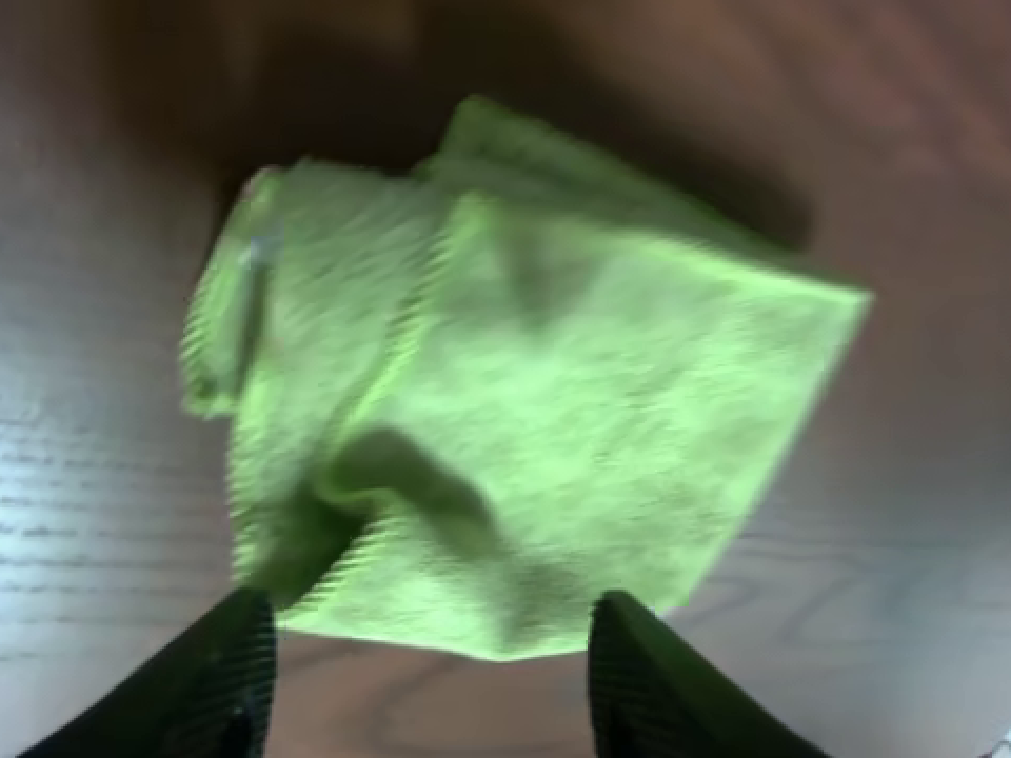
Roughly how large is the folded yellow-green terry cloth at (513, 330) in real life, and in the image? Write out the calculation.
Physical size ≈ 12.3 cm
Edges: (352, 636), (605, 156)
Size in the image = sqrt((605 - 352)^2 + (636 - 156)^2) = 543 px
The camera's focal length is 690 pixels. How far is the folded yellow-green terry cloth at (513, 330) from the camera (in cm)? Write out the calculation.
Distance from the camera = focal length * physical size / size in the image = 690 * 12.3 / 543 = 15.6 cm
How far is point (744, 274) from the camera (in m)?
0.141
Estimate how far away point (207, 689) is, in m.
0.070
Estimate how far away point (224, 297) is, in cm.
12.8
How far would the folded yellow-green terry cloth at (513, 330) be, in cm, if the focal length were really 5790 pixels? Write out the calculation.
Distance from the camera = focal length * physical size / size in the image = 5790 * 12.3 / 543 = 131.2 cm
